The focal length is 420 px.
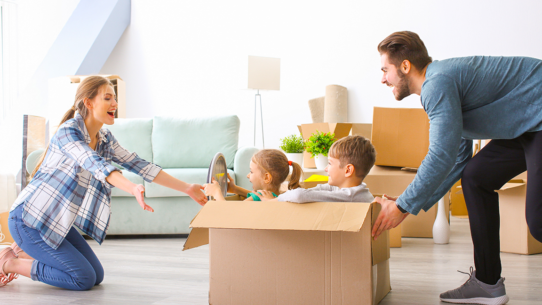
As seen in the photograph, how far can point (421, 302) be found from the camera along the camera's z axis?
4.65 ft

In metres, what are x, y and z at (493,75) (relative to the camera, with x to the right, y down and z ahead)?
(0.64, -0.22, 1.22)

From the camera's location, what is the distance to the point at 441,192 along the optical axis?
4.55 ft

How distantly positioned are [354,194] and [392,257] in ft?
3.18

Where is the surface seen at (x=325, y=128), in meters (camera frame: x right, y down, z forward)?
(0.38, -0.16, 2.94)

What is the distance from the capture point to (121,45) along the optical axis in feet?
17.4

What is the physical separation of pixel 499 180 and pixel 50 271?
1613 millimetres

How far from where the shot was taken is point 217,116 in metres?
3.08

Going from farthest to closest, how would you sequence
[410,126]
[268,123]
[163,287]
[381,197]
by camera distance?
1. [268,123]
2. [410,126]
3. [163,287]
4. [381,197]

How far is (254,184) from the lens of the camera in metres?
1.67

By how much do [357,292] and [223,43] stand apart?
4120 millimetres

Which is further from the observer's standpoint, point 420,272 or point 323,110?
point 323,110

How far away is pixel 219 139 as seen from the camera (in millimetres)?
2992

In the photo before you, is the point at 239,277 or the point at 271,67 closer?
the point at 239,277

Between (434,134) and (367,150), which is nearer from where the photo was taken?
(434,134)

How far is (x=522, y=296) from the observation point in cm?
150

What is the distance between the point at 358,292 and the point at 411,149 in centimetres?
153

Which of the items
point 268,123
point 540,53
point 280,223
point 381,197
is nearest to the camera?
point 280,223

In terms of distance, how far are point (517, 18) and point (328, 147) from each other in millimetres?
2488

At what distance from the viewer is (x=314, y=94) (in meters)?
4.57

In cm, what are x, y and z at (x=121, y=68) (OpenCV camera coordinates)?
(-188, -104, 531)

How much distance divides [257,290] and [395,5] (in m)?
3.80

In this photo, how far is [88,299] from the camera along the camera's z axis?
149 cm
